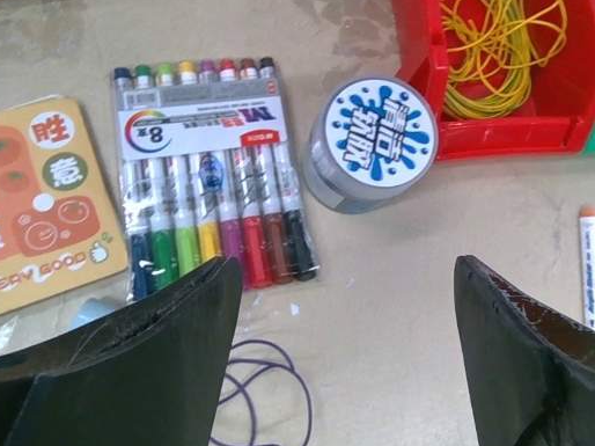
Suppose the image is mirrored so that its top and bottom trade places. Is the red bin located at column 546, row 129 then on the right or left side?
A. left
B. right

B.

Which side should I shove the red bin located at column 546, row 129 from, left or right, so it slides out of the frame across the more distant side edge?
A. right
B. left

A.

